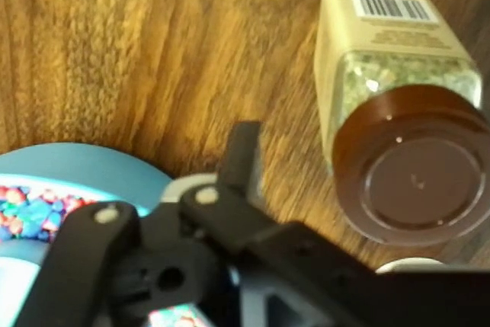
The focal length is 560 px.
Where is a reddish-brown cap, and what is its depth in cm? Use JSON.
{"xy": [418, 157], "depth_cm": 13.9}
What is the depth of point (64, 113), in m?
0.255
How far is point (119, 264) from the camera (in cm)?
9.7
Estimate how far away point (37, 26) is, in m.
0.234
